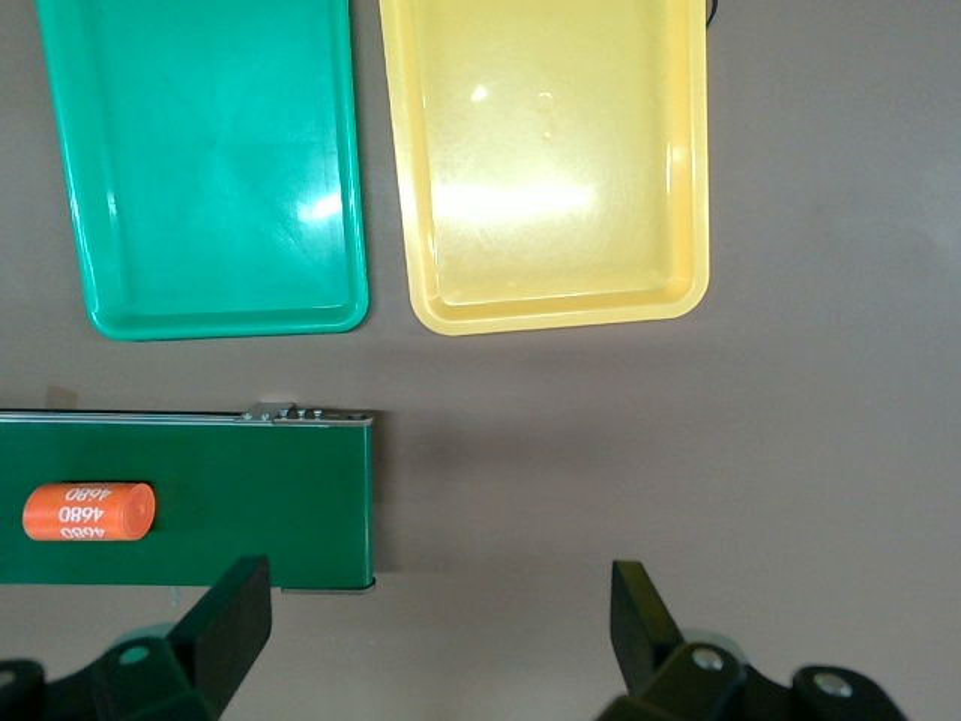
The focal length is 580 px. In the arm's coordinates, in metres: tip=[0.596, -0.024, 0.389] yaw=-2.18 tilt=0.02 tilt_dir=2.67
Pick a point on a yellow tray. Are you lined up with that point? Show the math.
Yellow tray: pixel (551, 116)
Spot straight below the gripper: (467, 368)
Offset right in the image ≈ 0.079 m
Offset up in the image ≈ 0.224 m
Image right, in the arm's axes = (cos(yaw), sin(yaw)) = (cos(-2.18), sin(-2.18)) = (-0.572, -0.820)
Image up, in the arm's axes = (-sin(yaw), cos(yaw)) = (0.820, -0.572)
Move = offset right × image right + offset up × image up = 0.079 × (-0.572, -0.820) + 0.224 × (0.820, -0.572) = (0.138, -0.193) m
Target = tip + move = (0.596, -0.024) + (0.138, -0.193) = (0.734, -0.217) m
Length of the move = √(0.138² + (-0.193)²) = 0.237 m
Lined up (within 0.02 m)? 0.237 ≥ 0.02, so no
